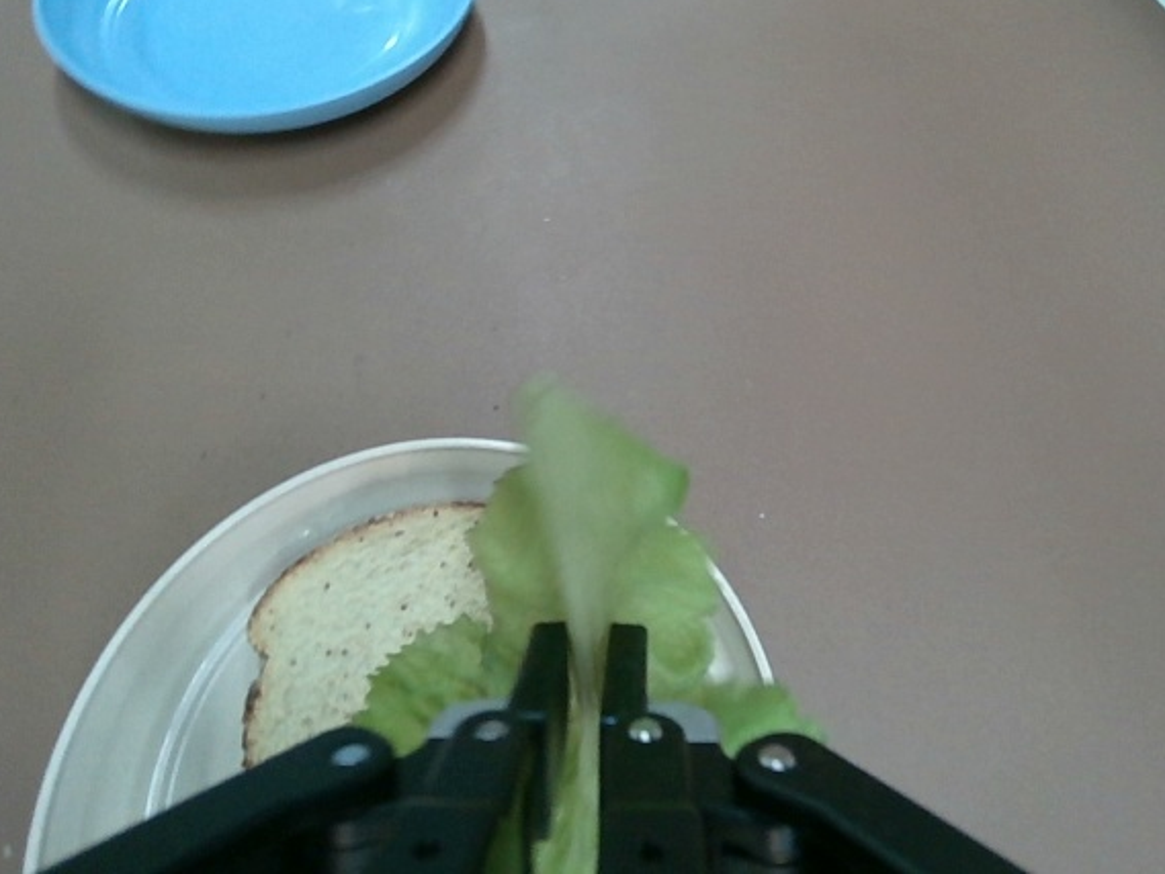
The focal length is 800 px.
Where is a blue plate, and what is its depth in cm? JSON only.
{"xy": [250, 5], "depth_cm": 39.4}
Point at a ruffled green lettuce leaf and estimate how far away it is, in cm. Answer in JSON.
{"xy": [590, 500], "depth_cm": 16.7}
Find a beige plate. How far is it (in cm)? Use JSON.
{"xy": [168, 635], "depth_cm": 23.1}
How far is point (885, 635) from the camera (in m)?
0.264
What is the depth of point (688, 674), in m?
0.165
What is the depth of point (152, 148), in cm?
34.9
